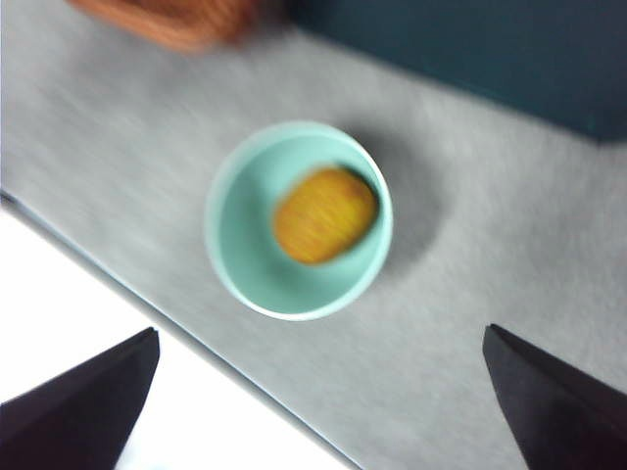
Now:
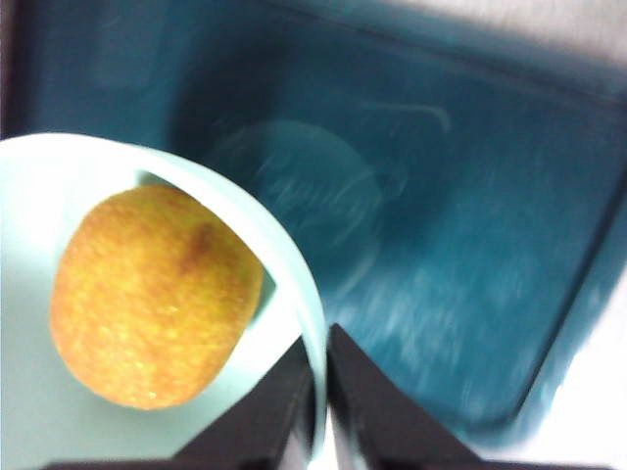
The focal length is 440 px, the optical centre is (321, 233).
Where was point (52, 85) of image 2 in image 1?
out of view
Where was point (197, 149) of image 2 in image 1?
out of view
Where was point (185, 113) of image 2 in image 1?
out of view
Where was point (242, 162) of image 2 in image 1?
out of view
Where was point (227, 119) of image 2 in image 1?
out of view
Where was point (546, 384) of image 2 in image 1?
out of view
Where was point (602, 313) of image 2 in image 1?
out of view
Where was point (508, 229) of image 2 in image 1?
out of view
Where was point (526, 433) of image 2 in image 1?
out of view
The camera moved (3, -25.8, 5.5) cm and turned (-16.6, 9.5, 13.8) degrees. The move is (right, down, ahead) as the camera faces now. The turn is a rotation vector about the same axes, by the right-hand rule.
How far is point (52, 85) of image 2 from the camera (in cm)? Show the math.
In image 1: out of view, so can't triangulate
Estimated depth: about 18.5 cm
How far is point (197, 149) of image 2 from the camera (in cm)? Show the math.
In image 1: out of view, so can't triangulate
Estimated depth: about 18.1 cm
